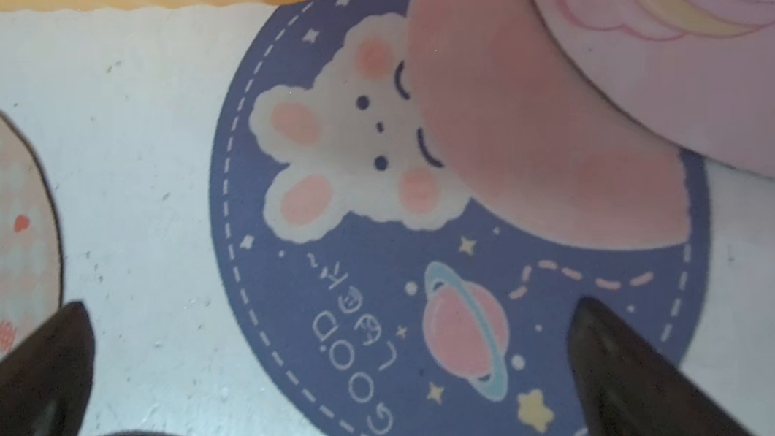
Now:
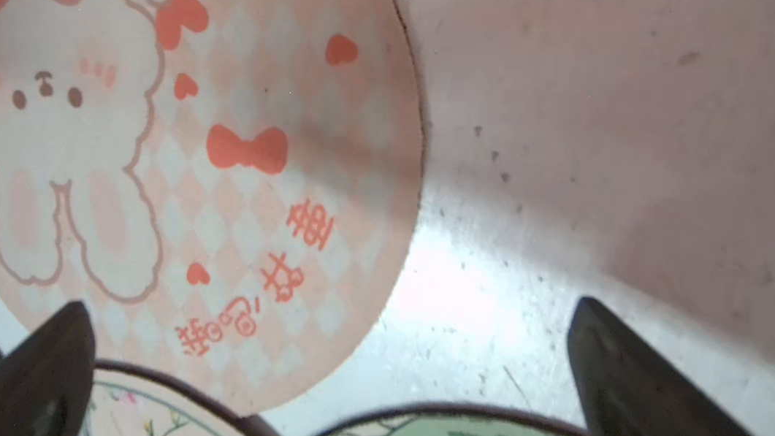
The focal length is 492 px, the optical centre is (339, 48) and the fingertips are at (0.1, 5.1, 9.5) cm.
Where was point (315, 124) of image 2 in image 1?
[8, 270]
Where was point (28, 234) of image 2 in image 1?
out of view
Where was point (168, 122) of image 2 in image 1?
out of view
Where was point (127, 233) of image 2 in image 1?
out of view
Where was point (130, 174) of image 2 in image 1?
out of view
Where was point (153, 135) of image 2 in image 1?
out of view
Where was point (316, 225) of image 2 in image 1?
[6, 336]
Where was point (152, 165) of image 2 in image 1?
out of view
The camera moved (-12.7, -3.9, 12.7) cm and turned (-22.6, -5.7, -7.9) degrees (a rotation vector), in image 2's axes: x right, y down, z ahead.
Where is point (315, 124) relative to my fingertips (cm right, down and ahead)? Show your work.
Same point in image 1: (8, 270)
Lens distortion: small
Without the rotation = (8, 270) rotated by (22.6, 5.7, 7.9) degrees = (84, 19)
Disparity in x = 84 - 315 = -231 px
Pixels from centre = 84 - 339 = -255 px
Depth = (focal length · move right - pixels from centre · move ahead) / disparity = (492 · (-12.7) - (-255) · 12.7) / (-231) = (-6248.4 - (-3238.5)) / (-231) = -3009.9 / (-231) = 13.0 cm
Right of the camera = (x - centre x) · depth / focal length = (315 - 339) · 13.0 / 492 = -0.6 cm
Down from the camera = (y - centre y) · depth / focal length = (124 - 48) · 13.0 / 492 = 2.0 cm
Offset = (right, down, depth) - fingertips = (-0.6, 2.0, 13.0) - (0.1, 5.1, 9.5) = (-0.7, -3.1, 3.5) cm
Between the fingers? no
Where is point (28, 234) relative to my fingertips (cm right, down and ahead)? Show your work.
Same point in image 1: out of view, so can't triangulate
Depth by eye ≈ 17.4 cm
Right of the camera ≈ -11.0 cm
Down from the camera ≈ 6.2 cm
Offset = (right, down, depth) - fingertips = (-11.0, 6.2, 17.4) - (0.1, 5.1, 9.5) = (-11.1, 1.1, 7.9) cm
Between the fingers? no
